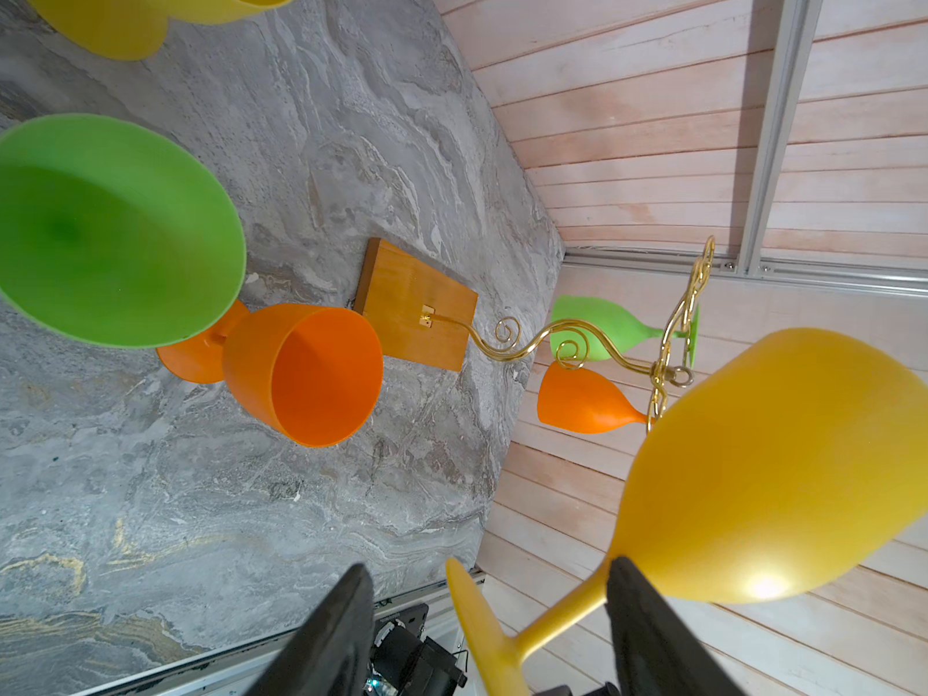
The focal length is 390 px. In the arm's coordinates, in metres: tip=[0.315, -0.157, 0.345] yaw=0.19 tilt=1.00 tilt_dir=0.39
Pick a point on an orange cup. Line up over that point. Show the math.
Orange cup: pixel (583, 404)
Where the gripper would land: (73, 359)
Gap right in the picture ≈ 0.367 m
Gap up in the picture ≈ -0.110 m
Picture right, in the arm's axes = (cos(yaw), sin(yaw)) = (cos(0.19), sin(0.19)) = (0.982, 0.189)
Picture up, in the arm's axes = (-sin(yaw), cos(yaw)) = (-0.189, 0.982)
Move = gap right × picture right + gap up × picture up = 0.367 × (0.982, 0.189) + (-0.110) × (-0.189, 0.982) = (0.381, -0.039) m
Target = tip + move = (0.315, -0.157) + (0.381, -0.039) = (0.696, -0.196) m
Distance to move = √(0.381² + (-0.039)²) = 0.383 m
Lined up before moving (within 0.02 m)? 0.383 ≥ 0.02, so no
